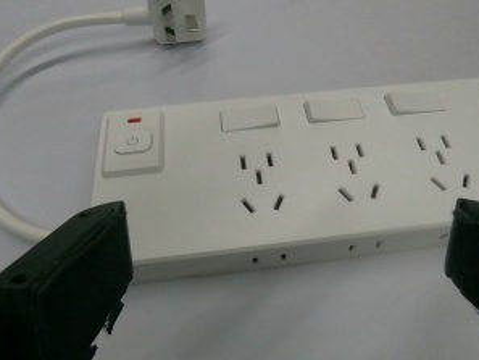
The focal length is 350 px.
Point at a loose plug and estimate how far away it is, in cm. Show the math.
Position in the image: (171, 20)
Edge pixels: (150, 22), (205, 22)
Size in pixels = 205 - 150 = 55 px
True size: about 3.6 cm
Distance from the camera = focal length * true size / size in pixels = 350 * 3.6 / 55 = 22.9 cm
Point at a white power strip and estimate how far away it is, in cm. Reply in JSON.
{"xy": [329, 173], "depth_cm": 16.4}
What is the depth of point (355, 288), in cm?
16.2
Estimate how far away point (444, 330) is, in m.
0.152
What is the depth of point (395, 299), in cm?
15.9
